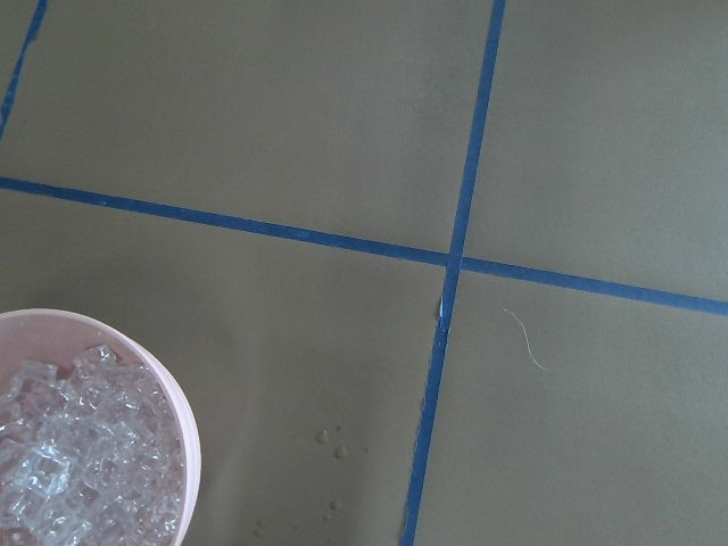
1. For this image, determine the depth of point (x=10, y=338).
0.35 metres
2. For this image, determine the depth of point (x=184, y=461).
0.31 metres
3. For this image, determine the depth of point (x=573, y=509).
0.37 metres
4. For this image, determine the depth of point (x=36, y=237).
0.43 metres
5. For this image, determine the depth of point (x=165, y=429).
0.37 metres
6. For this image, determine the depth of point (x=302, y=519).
0.38 metres
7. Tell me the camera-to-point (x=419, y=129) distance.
0.43 metres
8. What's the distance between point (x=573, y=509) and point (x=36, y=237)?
0.47 metres
